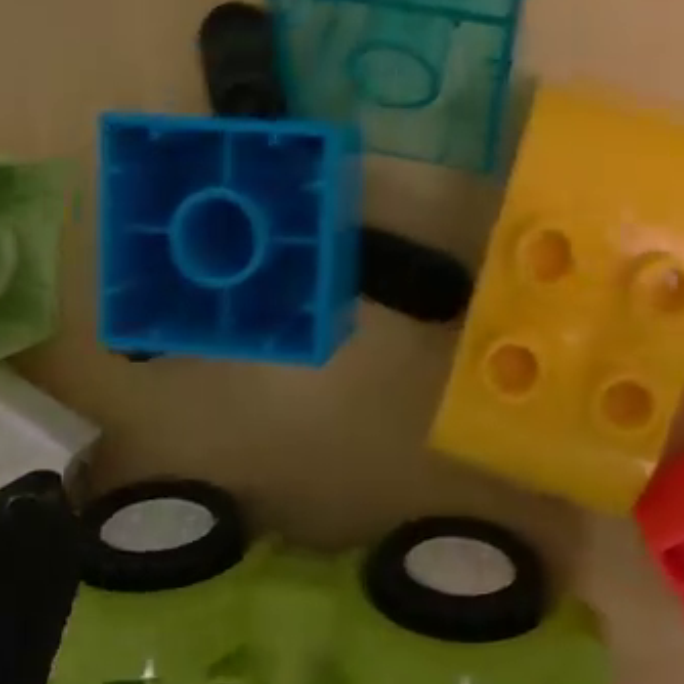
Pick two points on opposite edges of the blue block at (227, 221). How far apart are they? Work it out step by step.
Actual span ≈ 3.2 cm
Edge pixels: (222, 358), (232, 118)
Apparent span = √((232 - 222)² + (358 - 118)²) = 240 px
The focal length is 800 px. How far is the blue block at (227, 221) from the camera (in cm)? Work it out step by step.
Depth = focal length × actual span / apparent span = 800 × 3.2 / 240 = 10.7 cm
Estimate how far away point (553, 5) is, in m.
0.125
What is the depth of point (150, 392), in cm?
13.9
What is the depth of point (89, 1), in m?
0.131
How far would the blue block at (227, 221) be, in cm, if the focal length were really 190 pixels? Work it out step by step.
Depth = focal length × actual span / apparent span = 190 × 3.2 / 240 = 2.5 cm
